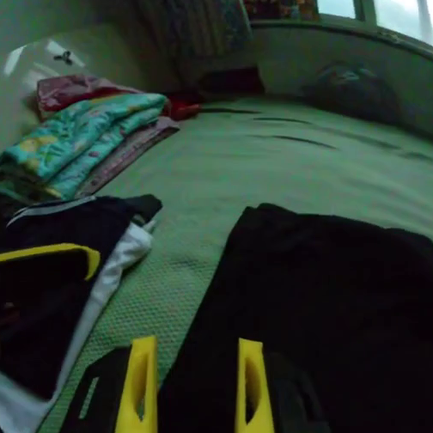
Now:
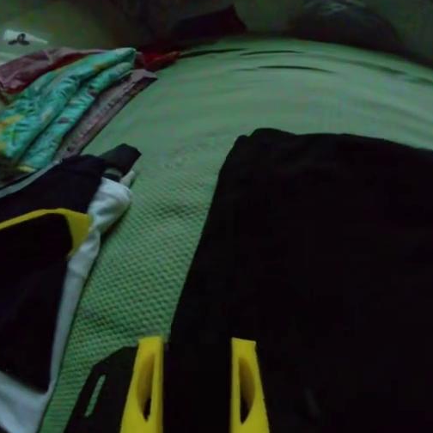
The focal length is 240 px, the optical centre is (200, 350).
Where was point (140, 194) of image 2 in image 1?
[159, 242]
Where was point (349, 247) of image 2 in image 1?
[322, 309]
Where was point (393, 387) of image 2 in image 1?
[350, 416]
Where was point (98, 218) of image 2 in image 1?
[122, 257]
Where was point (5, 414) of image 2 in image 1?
[2, 416]
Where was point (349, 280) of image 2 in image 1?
[320, 334]
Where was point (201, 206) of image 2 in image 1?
[210, 263]
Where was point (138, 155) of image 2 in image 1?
[160, 206]
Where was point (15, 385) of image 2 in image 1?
[18, 389]
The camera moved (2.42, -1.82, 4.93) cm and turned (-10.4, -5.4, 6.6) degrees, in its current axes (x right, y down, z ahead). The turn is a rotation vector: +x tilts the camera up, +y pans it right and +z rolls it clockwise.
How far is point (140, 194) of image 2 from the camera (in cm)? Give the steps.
In image 1: (159, 242)
Lens distortion: too large to triangulate
Depth by eye ≈ 27.7 cm
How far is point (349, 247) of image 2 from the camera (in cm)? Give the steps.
In image 1: (322, 309)
Lens distortion: too large to triangulate
Depth by eye ≈ 16.8 cm
